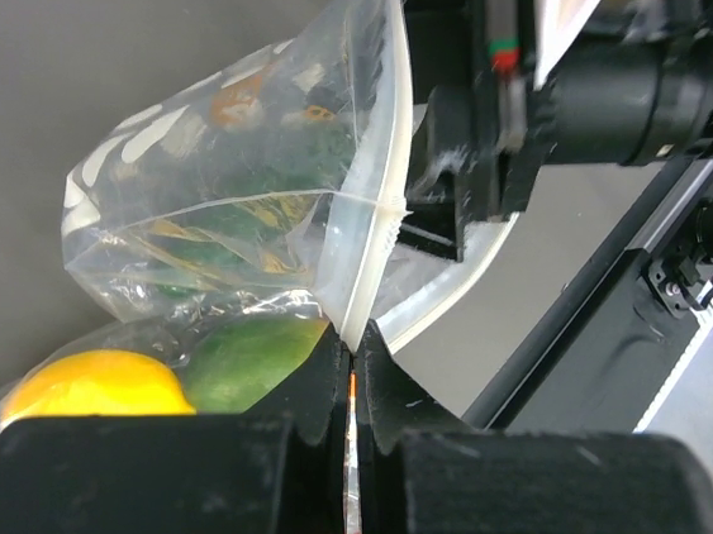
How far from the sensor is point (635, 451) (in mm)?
33

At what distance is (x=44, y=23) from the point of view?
27.8 cm

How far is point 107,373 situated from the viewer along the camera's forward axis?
0.246m

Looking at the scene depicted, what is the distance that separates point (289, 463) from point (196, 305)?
0.914 ft

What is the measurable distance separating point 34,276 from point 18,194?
4.7 cm

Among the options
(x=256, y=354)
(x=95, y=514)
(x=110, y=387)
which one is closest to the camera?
(x=95, y=514)

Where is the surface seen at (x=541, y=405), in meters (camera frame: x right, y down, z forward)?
(0.160, 0.120, 0.430)

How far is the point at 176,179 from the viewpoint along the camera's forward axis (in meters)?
0.286

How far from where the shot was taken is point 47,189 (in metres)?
0.278

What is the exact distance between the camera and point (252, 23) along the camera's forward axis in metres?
0.327

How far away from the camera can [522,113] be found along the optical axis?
134 mm

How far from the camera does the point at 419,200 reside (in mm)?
172

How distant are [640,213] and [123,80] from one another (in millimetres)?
469

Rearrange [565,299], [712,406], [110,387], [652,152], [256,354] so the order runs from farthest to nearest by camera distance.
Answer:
[712,406] > [565,299] > [256,354] > [110,387] > [652,152]

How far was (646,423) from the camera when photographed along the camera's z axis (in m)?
0.480

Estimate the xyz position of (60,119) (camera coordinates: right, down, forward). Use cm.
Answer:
(-17.1, -8.5, 28.1)

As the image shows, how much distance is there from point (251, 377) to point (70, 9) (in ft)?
0.781

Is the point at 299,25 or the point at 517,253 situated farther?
the point at 517,253

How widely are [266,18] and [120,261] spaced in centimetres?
18.7

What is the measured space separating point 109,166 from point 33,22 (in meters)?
0.090

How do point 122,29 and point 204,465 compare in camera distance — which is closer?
point 204,465

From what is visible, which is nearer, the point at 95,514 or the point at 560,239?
the point at 95,514

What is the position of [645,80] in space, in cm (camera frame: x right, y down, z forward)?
(8.8, -5.7, 15.1)
